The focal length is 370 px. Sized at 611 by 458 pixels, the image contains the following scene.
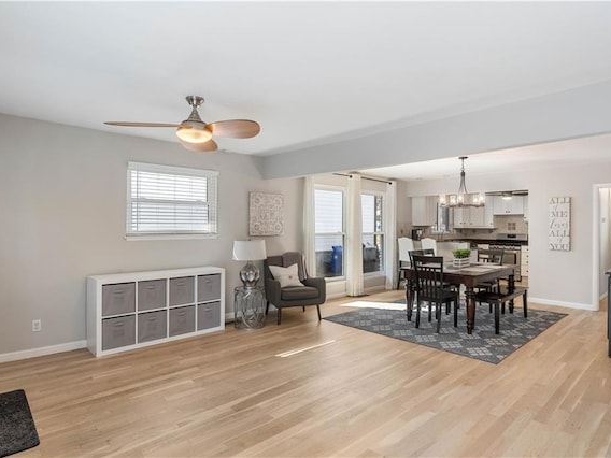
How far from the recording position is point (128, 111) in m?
3.57

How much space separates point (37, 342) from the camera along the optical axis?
3.94 meters

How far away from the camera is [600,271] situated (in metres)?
6.43

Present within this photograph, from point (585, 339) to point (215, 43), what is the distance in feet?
16.9

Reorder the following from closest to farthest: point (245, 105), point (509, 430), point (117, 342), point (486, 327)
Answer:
point (509, 430)
point (245, 105)
point (117, 342)
point (486, 327)

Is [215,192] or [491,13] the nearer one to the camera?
[491,13]

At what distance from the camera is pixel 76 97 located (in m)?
3.21

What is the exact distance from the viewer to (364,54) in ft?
7.78

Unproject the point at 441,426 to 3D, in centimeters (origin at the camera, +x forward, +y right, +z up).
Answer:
(255, 94, -136)

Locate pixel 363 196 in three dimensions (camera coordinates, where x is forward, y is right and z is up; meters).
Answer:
(7.79, 1.21, 0.69)

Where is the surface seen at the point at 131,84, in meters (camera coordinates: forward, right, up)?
(2.89, -1.35, 1.12)

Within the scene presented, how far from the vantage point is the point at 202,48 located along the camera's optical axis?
2310mm

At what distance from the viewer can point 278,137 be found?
4524 mm

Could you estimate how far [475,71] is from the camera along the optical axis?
2608 mm

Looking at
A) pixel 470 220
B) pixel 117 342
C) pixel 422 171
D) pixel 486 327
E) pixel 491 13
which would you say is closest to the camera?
pixel 491 13

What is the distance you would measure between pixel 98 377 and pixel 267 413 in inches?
68.3

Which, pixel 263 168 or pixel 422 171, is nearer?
pixel 263 168

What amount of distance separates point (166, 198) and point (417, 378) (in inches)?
144

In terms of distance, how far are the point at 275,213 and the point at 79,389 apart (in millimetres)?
3568

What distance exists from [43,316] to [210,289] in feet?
5.84

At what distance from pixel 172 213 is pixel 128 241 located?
66 cm

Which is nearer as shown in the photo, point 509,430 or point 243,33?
point 243,33

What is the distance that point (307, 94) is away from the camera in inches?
121
